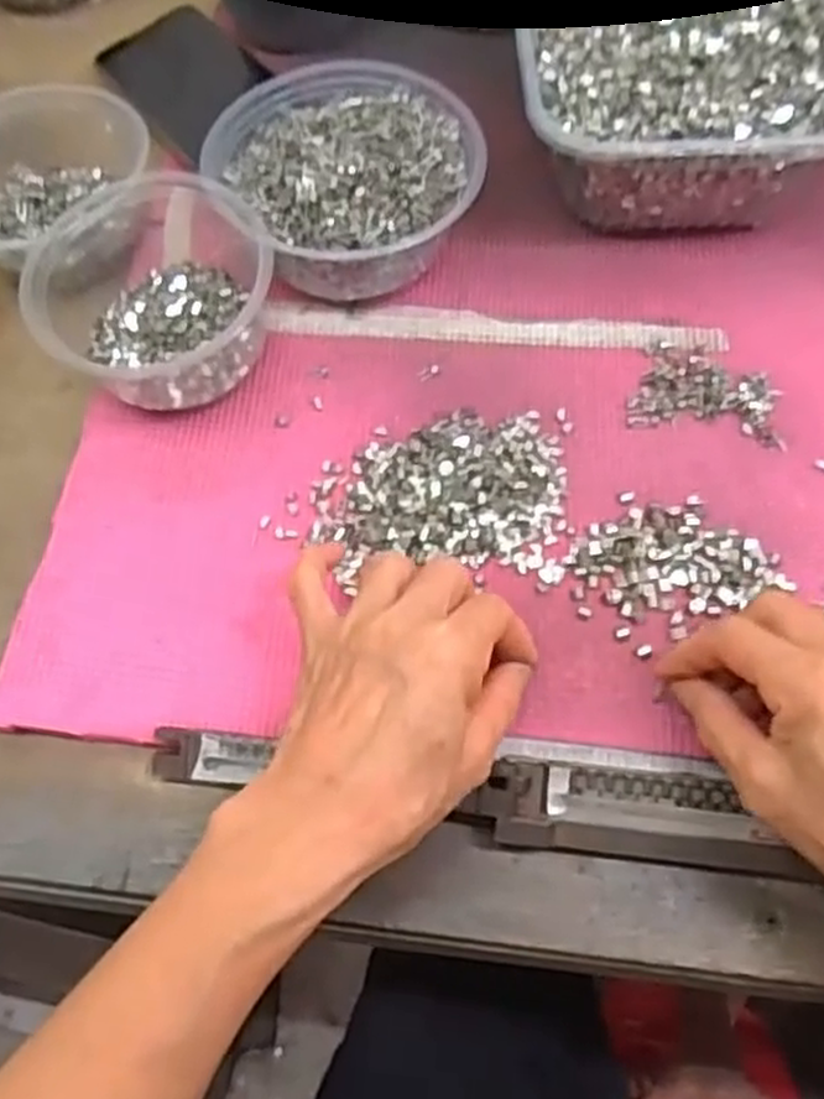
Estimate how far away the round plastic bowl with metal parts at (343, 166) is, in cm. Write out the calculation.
Edge pixels: (199, 169), (486, 169)
Real size ≈ 15.0 cm
Apparent size = 486 - 199 = 287 px
Focal length ≈ 930 px
Depth = focal length · real size / apparent size = 930 · 15.0 / 287 = 48.6 cm
